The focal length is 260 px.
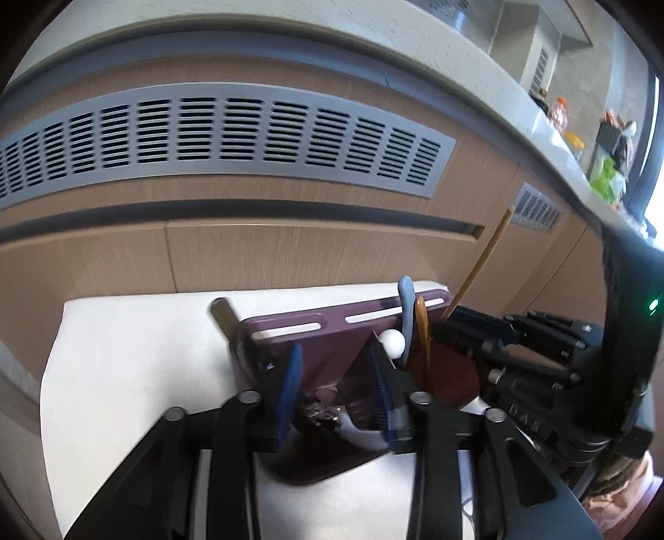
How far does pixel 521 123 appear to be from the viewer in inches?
7.92

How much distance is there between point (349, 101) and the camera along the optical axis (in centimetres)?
17.7

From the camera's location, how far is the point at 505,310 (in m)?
0.69

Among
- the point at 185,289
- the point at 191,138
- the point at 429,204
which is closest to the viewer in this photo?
the point at 191,138

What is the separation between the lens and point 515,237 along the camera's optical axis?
1.368ft

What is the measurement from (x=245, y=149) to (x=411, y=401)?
0.680ft

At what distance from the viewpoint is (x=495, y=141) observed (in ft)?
0.80

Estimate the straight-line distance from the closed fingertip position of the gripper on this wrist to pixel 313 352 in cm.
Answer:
2.9

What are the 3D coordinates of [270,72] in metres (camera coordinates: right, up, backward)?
(-0.047, 0.157, -0.141)

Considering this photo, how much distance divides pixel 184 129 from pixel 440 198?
0.29 m

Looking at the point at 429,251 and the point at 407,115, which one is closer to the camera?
the point at 407,115

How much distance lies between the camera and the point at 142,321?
21.4cm

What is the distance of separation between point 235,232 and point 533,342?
0.911 feet

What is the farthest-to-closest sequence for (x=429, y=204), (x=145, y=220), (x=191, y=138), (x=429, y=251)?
(x=429, y=251)
(x=429, y=204)
(x=145, y=220)
(x=191, y=138)

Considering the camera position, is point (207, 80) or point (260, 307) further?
point (260, 307)

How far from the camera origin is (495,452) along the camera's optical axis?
0.05 m

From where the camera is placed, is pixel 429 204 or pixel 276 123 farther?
pixel 429 204

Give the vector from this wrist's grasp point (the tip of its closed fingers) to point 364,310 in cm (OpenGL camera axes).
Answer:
(2.1, 1.5, -3.9)

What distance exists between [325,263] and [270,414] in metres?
0.24

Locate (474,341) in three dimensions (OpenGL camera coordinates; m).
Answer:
(0.088, -0.037, -0.139)

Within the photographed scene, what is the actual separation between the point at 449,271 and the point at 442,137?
245 millimetres

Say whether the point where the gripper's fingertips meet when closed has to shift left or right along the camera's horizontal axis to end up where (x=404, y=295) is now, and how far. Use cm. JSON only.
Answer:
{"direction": "right", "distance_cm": 4.7}

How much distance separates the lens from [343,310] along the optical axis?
0.16 m

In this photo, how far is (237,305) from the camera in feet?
0.88

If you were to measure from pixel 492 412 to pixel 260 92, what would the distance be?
234 millimetres

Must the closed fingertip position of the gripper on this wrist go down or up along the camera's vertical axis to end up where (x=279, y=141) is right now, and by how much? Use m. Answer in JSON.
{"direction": "up", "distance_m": 0.151}

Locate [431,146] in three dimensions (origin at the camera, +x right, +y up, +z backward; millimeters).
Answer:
(104, 143, -230)
